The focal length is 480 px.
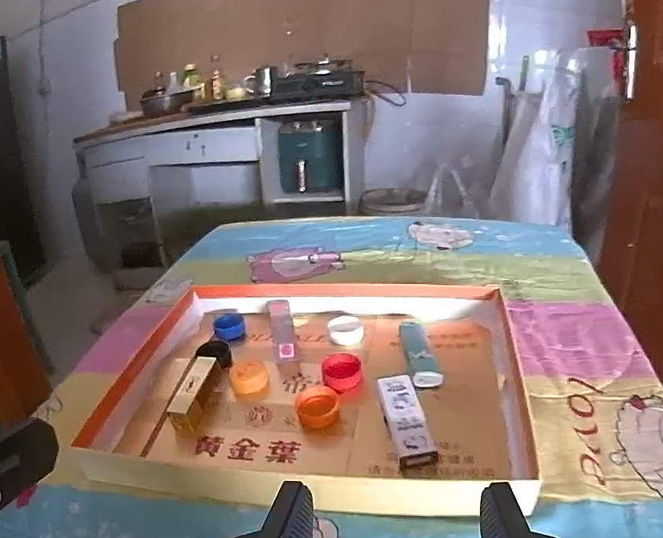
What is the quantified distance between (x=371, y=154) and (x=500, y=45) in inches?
30.30

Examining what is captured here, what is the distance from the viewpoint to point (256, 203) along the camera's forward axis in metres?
2.12

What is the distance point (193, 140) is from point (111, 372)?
153.5 cm

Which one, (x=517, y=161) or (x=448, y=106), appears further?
(x=448, y=106)

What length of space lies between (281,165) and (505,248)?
4.643 ft

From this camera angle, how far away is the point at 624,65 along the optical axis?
845 millimetres

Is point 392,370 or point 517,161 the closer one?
point 392,370

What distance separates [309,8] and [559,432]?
215.9 centimetres

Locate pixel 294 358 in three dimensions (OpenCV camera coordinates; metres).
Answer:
(-0.030, 0.071, 0.383)

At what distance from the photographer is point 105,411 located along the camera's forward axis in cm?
32.0

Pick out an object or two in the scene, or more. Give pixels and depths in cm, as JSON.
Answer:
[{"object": "shallow tray", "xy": [519, 413], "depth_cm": 28.5}]

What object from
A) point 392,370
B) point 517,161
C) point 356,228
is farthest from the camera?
point 517,161

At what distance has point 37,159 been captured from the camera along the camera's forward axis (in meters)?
2.49

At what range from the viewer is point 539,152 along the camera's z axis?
134.2cm

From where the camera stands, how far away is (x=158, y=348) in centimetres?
40.2

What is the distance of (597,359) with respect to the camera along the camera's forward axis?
1.184 feet

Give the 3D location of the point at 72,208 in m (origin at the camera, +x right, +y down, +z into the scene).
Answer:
(-1.554, -0.428, 2.601)

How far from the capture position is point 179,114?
1.77m
